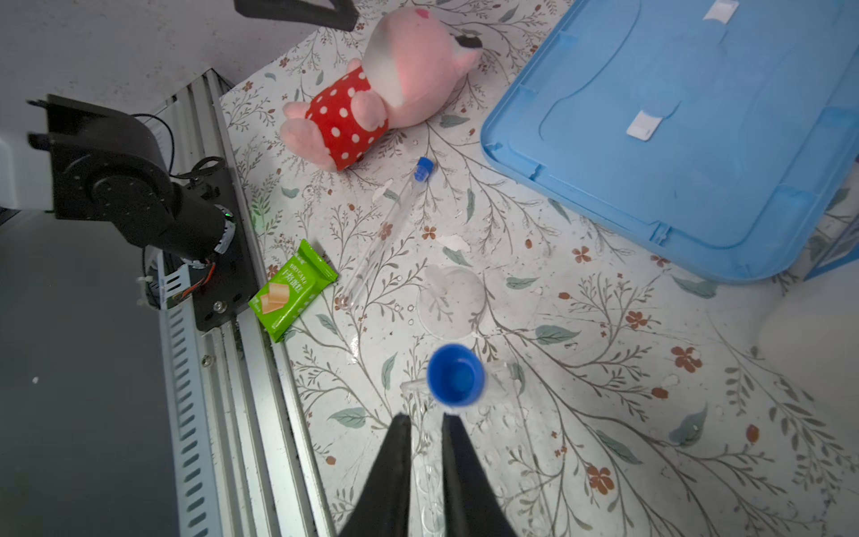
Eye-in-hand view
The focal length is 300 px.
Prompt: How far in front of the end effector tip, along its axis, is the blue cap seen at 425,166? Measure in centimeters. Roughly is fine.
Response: About 24 centimeters.

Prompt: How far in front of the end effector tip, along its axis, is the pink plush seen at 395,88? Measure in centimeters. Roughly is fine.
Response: About 24 centimeters.

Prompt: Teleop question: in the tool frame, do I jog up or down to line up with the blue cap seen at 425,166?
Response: Up.

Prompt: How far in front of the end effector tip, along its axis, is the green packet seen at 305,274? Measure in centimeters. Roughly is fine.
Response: About 19 centimeters.

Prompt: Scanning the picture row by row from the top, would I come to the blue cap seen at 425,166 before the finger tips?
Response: Yes.

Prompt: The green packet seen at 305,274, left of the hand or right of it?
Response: Left.

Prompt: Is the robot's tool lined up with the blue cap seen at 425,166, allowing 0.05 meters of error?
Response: Yes.

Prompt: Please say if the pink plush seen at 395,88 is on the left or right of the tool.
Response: Left.

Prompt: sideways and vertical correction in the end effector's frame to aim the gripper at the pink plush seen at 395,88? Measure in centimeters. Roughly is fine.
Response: 2 centimeters to the left, then 10 centimeters up.

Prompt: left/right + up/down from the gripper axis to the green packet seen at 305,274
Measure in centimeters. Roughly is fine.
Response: 11 centimeters to the left, then 5 centimeters down.

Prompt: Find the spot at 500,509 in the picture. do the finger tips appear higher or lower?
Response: Higher.

